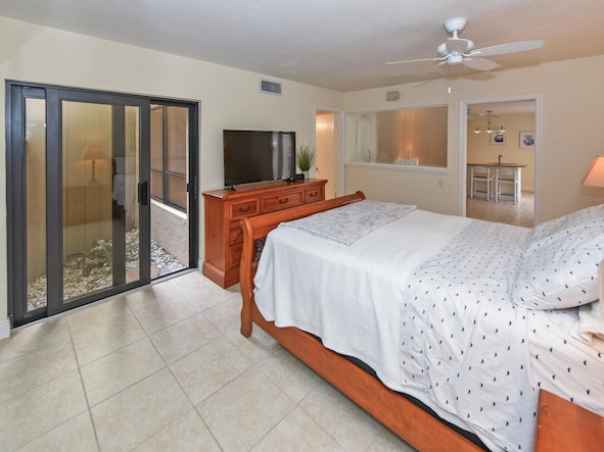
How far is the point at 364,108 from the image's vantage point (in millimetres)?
5682

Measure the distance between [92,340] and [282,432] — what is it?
5.73 feet

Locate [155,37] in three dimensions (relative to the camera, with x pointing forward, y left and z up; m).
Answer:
(2.92, 1.31, 1.70)

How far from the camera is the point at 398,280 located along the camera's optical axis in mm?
1608

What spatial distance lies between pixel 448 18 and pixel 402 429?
2874 millimetres

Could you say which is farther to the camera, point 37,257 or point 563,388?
point 37,257

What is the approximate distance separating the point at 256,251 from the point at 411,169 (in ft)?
11.7

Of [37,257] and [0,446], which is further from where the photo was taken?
[37,257]

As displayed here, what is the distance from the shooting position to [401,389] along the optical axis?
1.52 meters

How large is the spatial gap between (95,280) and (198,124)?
77.6 inches

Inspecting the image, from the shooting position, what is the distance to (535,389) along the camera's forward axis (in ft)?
3.79

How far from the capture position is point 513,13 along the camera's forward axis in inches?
95.3

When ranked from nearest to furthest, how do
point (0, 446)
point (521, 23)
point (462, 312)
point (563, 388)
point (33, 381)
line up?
point (563, 388), point (462, 312), point (0, 446), point (33, 381), point (521, 23)

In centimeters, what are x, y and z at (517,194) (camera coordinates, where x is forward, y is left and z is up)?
(835, -569, 83)

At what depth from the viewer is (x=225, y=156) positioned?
381 centimetres

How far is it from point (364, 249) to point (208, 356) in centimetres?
138

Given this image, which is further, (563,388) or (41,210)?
(41,210)

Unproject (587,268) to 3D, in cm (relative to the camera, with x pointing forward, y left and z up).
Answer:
(116, -105, -16)

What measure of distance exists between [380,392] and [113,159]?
10.1 feet

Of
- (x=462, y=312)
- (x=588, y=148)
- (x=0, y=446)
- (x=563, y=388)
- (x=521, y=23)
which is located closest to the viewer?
(x=563, y=388)

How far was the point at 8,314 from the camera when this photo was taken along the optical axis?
2.66m

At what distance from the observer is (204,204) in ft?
12.5

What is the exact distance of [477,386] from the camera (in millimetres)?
1279
